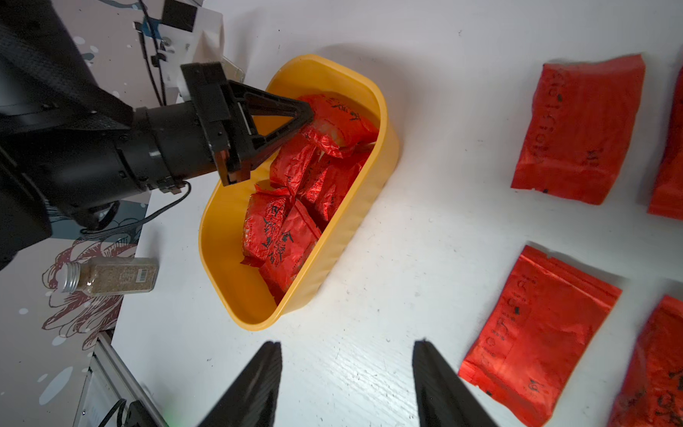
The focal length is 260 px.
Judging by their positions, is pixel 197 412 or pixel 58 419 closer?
pixel 197 412

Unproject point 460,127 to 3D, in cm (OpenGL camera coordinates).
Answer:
(10.9, 7.3, -23.1)

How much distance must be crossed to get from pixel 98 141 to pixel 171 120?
4.6 cm

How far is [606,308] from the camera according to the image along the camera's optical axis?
16.0cm

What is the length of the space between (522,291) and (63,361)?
2.651 feet

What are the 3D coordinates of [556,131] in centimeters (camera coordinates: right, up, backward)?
(14.9, 5.3, -17.4)

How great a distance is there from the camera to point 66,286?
1.262 feet

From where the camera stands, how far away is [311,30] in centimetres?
35.5

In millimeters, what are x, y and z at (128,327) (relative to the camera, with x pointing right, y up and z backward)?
(-411, -205, -504)

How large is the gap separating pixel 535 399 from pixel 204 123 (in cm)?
28.4

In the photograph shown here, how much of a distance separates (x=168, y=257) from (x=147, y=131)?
35.0cm

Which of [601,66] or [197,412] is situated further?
[197,412]

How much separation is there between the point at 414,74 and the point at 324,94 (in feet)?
0.318

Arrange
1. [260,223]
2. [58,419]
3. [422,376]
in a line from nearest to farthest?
[422,376], [260,223], [58,419]

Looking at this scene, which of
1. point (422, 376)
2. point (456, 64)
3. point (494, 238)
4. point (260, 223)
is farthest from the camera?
point (260, 223)

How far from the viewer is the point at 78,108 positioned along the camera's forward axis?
0.158m

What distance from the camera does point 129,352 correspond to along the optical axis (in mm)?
486

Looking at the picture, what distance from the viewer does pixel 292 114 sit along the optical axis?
0.255m

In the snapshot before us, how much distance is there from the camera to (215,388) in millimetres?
351

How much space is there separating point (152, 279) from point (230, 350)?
0.778ft

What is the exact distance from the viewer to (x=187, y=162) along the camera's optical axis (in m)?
0.201

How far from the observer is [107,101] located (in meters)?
0.170

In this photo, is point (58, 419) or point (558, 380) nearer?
point (558, 380)
